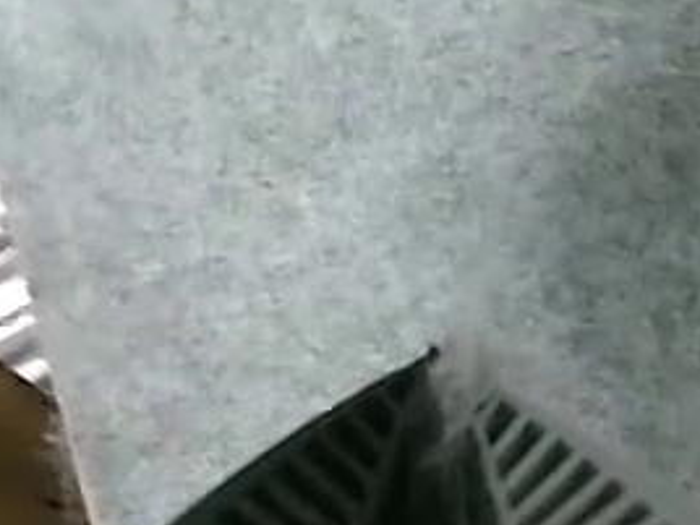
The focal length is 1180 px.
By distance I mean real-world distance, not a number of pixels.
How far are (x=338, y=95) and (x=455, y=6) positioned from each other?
1.41 inches

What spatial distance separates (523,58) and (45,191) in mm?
120

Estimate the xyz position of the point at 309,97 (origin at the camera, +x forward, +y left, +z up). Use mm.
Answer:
(284, 10, 40)

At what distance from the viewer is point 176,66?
0.30 metres

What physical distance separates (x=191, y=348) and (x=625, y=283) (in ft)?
0.32

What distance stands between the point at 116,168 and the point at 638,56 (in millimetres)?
128

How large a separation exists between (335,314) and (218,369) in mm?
28

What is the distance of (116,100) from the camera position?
0.30 m

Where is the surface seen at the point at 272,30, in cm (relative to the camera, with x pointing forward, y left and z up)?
(29.6, 1.9, 5.8)

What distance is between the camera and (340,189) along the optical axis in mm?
271

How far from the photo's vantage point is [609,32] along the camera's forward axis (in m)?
0.27

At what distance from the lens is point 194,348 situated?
267 mm

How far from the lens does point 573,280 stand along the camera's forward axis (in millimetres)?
244

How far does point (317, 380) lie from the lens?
0.25m

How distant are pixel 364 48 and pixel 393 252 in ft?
0.18

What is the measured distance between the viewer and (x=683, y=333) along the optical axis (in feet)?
0.76

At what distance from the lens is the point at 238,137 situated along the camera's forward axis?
0.29m

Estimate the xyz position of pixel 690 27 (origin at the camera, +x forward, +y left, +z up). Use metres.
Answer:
(0.259, -0.077, 0.053)
